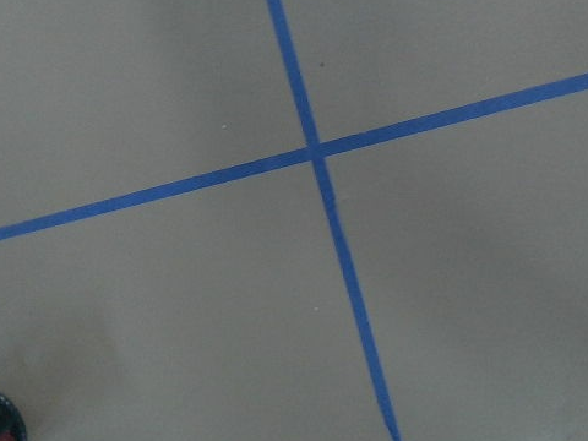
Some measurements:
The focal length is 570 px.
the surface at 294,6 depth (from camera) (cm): 38.2
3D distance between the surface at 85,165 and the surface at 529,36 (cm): 33.2
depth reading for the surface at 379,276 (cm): 40.4
